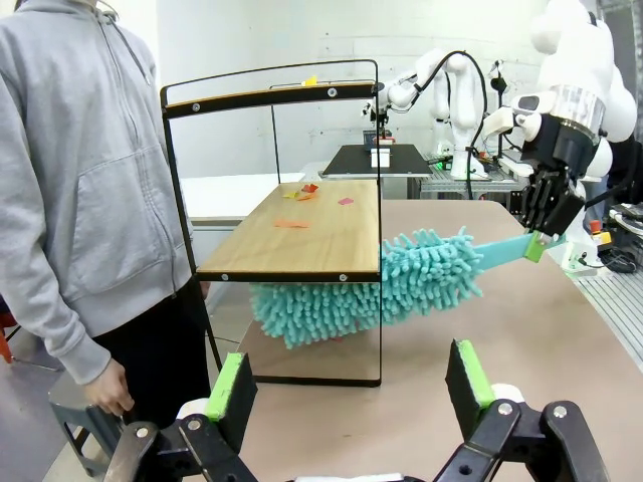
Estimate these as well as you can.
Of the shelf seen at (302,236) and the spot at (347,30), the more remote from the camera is the spot at (347,30).
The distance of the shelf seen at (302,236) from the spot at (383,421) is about 24.1 cm.
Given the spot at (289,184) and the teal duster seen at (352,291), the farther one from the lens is the spot at (289,184).
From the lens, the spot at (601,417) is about 31.5 cm away.
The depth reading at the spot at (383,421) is 37.3 cm.
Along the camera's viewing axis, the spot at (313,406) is 40.1 cm out.
